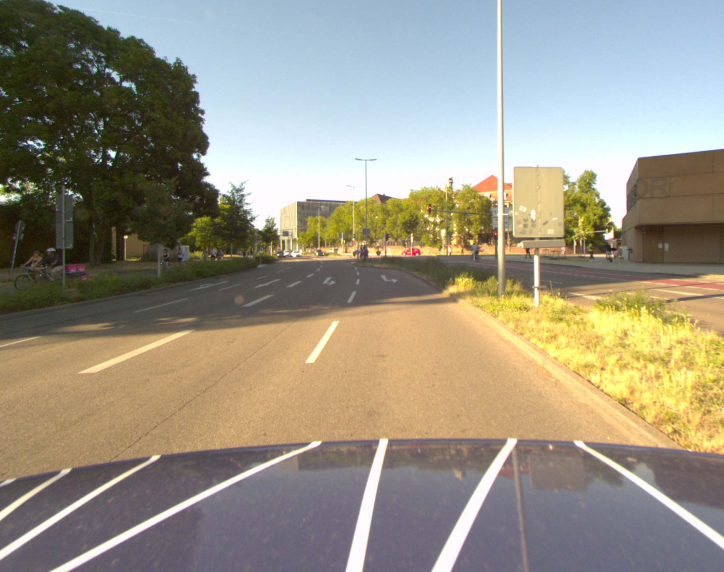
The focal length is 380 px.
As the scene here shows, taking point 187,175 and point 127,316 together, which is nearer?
point 127,316

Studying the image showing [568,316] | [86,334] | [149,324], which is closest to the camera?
[568,316]

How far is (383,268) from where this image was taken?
28637 millimetres

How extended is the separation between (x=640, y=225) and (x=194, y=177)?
32938 mm

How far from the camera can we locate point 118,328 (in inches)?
382

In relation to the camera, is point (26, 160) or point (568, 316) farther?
point (26, 160)

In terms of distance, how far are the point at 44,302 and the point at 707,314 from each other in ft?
60.7

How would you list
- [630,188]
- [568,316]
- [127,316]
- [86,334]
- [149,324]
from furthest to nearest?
[630,188]
[127,316]
[149,324]
[86,334]
[568,316]

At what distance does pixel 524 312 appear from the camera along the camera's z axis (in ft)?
27.4

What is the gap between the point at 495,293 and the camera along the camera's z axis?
1058cm

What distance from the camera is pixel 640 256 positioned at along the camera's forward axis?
2816 centimetres

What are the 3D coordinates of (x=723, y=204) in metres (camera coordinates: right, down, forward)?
(23.19, -5.20, 22.53)

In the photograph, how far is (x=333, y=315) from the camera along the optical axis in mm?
9896

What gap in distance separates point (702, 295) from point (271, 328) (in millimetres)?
13165

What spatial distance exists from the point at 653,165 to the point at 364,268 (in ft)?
71.8

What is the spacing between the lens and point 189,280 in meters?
21.5

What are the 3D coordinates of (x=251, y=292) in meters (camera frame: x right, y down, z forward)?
(-4.62, 0.22, 16.40)

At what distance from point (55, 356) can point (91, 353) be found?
53 cm

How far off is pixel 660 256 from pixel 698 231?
285 centimetres

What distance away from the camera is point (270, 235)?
4864cm

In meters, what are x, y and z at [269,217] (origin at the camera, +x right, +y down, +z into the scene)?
(-11.86, -9.12, 49.66)

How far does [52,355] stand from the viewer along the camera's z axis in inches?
289

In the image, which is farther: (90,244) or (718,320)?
(90,244)
